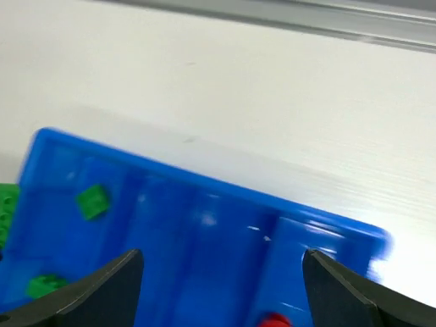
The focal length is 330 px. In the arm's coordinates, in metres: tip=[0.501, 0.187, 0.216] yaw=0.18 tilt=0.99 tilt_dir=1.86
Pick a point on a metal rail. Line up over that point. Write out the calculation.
Metal rail: pixel (357, 29)
Where the gripper would land: (255, 253)
Offset right in the picture ≈ 0.121 m
Offset up in the picture ≈ 0.250 m
Picture right, in the arm's axes = (cos(yaw), sin(yaw)) = (cos(0.18), sin(0.18)) = (0.984, 0.179)
Picture up, in the arm's axes = (-sin(yaw), cos(yaw)) = (-0.179, 0.984)
Move = offset right × picture right + offset up × picture up = 0.121 × (0.984, 0.179) + 0.250 × (-0.179, 0.984) = (0.074, 0.268) m
Goal = tip + move = (0.501, 0.187) + (0.074, 0.268) = (0.575, 0.455) m
Length of the move = √(0.074² + 0.268²) = 0.278 m
Lined up before moving (within 0.02 m)? 0.278 ≥ 0.02, so no
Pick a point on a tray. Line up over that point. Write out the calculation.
Tray: pixel (205, 279)
Where the gripper would land: (255, 253)
Offset right in the picture ≈ -0.054 m
Offset up in the picture ≈ -0.029 m
Picture right, in the arm's axes = (cos(yaw), sin(yaw)) = (cos(0.18), sin(0.18)) = (0.984, 0.179)
Picture up, in the arm's axes = (-sin(yaw), cos(yaw)) = (-0.179, 0.984)
Move = offset right × picture right + offset up × picture up = -0.054 × (0.984, 0.179) + (-0.029) × (-0.179, 0.984) = (-0.048, -0.038) m
Goal = tip + move = (0.501, 0.187) + (-0.048, -0.038) = (0.453, 0.149) m
Length of the move = √((-0.048)² + (-0.038)²) = 0.061 m
Lined up before moving (within 0.02 m)? 0.061 ≥ 0.02, so no
